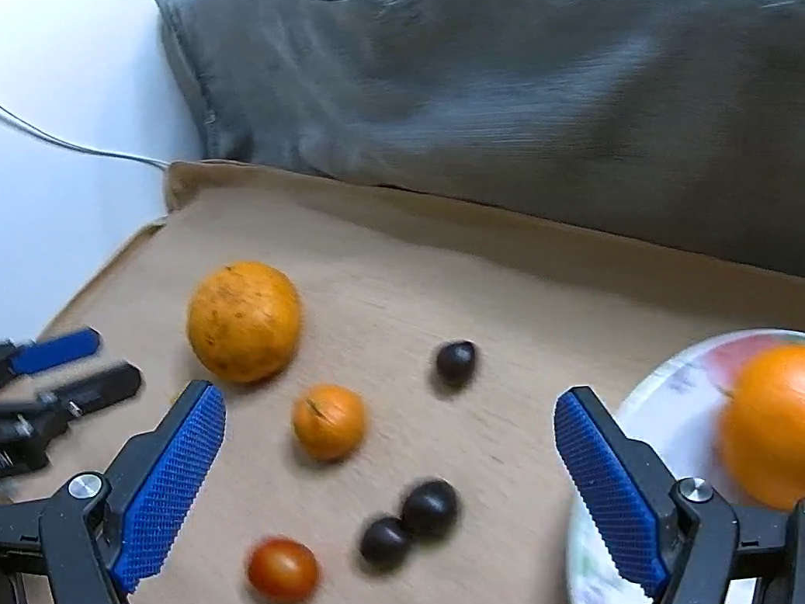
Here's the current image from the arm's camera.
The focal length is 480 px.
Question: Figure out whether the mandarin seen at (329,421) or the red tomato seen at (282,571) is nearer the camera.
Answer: red tomato

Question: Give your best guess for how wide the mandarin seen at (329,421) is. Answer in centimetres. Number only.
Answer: 4

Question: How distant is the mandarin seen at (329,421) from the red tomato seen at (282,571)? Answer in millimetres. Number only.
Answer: 74

